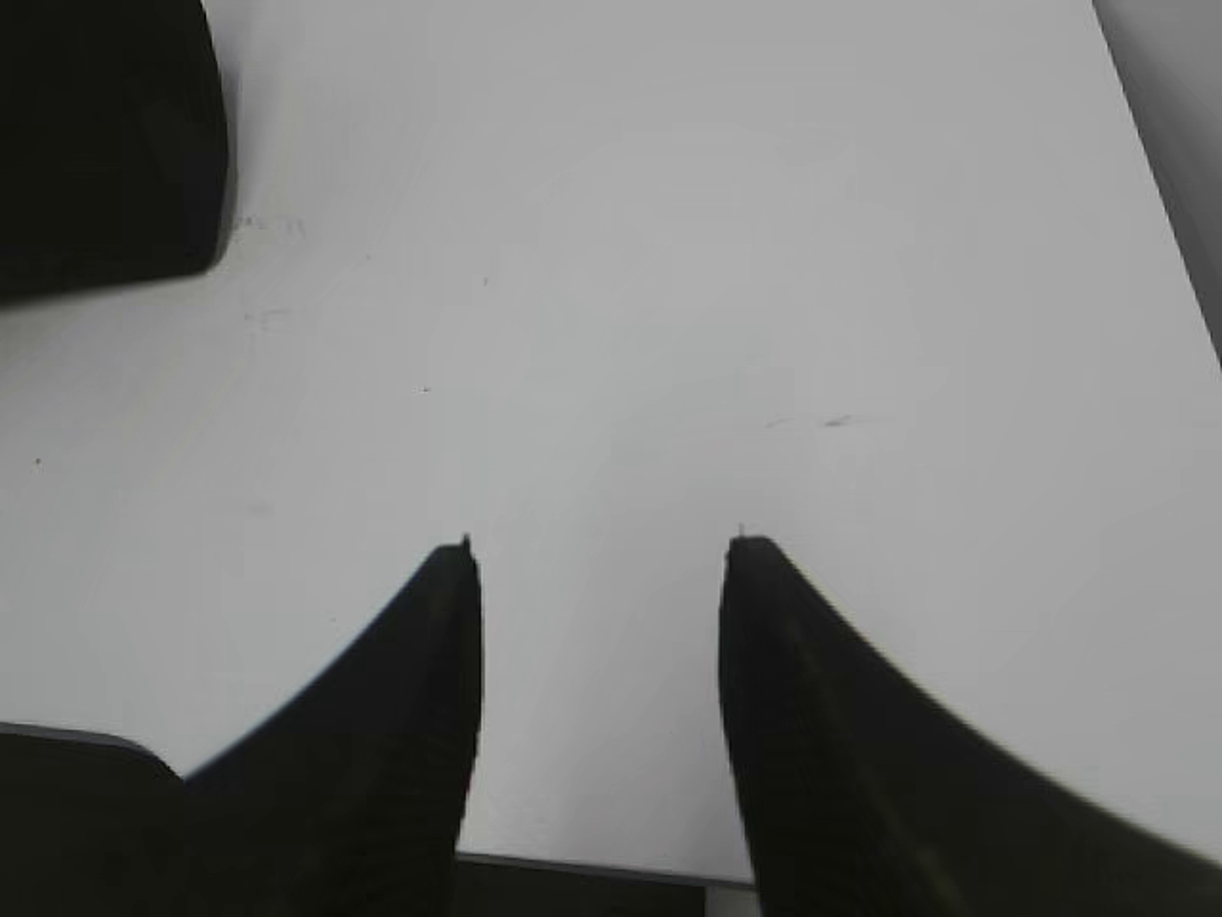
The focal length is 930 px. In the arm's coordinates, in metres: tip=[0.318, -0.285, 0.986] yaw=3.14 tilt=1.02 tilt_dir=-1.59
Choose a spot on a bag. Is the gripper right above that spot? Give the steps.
Bag: at (105, 144)
Spot straight below the gripper: (579, 877)
Offset right in the picture ≈ -0.183 m
Offset up in the picture ≈ 0.251 m
Picture right, in the arm's axes = (cos(yaw), sin(yaw)) = (cos(3.14), sin(3.14)) = (-1.000, 0.002)
Picture up, in the arm's axes = (-sin(yaw), cos(yaw)) = (-0.002, -1.000)
Move = offset right × picture right + offset up × picture up = -0.183 × (-1.000, 0.002) + 0.251 × (-0.002, -1.000) = (0.182, -0.251) m
Goal = tip + move = (0.318, -0.285) + (0.182, -0.251) = (0.500, -0.536) m
Length of the move = √(0.182² + (-0.251)²) = 0.310 m
Lined up (within 0.02 m)? 0.310 ≥ 0.02, so no
